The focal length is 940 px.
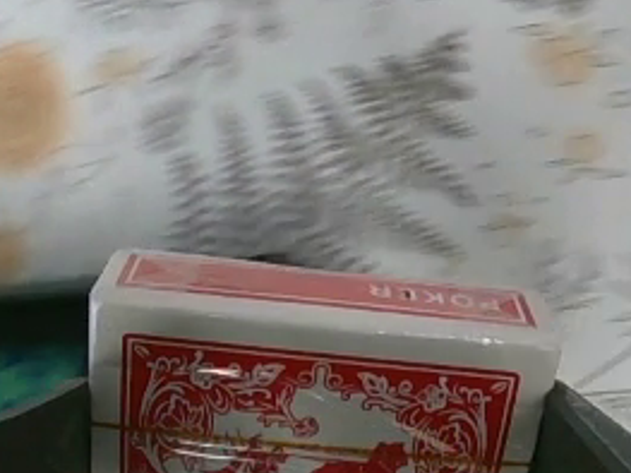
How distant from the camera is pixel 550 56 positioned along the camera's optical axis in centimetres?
28.2

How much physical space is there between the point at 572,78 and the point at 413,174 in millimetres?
55

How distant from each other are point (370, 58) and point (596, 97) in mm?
71

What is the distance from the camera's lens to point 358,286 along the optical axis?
138 mm

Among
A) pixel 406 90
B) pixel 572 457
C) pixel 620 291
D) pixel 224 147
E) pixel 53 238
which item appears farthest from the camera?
pixel 53 238

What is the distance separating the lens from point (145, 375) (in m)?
0.13

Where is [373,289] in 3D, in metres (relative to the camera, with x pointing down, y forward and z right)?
(0.008, 0.137, 0.008)

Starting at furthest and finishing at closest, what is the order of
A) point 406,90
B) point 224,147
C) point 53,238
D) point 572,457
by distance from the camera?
point 53,238
point 224,147
point 406,90
point 572,457

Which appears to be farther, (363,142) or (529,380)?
(363,142)

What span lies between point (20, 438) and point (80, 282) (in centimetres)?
17.1

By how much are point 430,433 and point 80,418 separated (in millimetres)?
49

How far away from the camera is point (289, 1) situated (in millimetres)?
310

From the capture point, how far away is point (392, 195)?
299 mm

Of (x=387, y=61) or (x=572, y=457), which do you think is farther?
(x=387, y=61)

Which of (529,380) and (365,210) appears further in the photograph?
(365,210)

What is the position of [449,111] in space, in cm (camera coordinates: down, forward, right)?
(-3.8, 29.2, 4.1)

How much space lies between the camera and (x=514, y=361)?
12.7 centimetres

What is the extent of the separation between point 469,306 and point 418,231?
0.530 ft

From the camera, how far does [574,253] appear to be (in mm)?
280

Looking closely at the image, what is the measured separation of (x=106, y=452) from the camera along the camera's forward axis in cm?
13.4

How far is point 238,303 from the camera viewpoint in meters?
0.13

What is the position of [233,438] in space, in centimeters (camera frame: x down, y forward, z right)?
(2.9, 13.4, -1.2)
